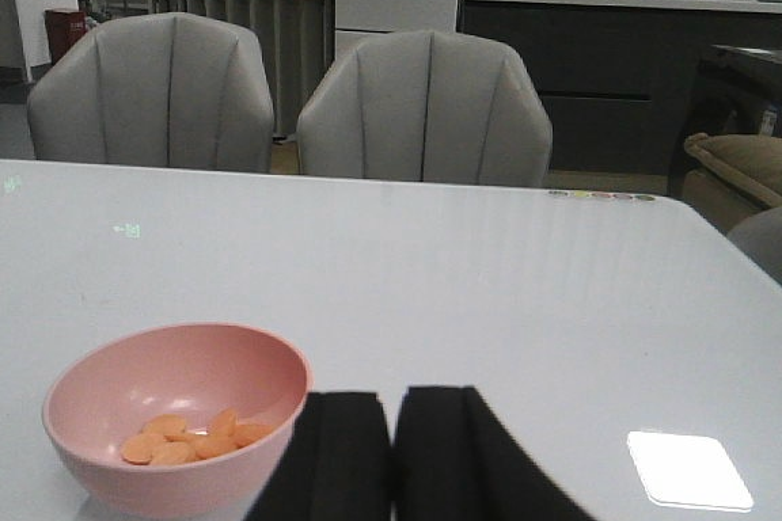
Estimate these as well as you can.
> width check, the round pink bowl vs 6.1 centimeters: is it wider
Yes.
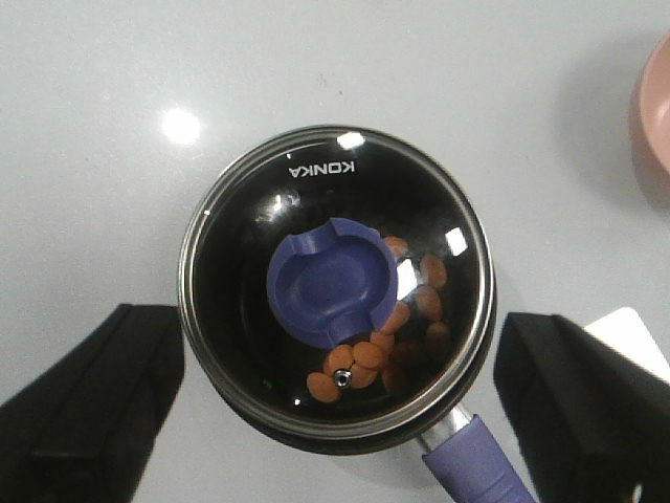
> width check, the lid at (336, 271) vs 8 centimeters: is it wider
Yes.
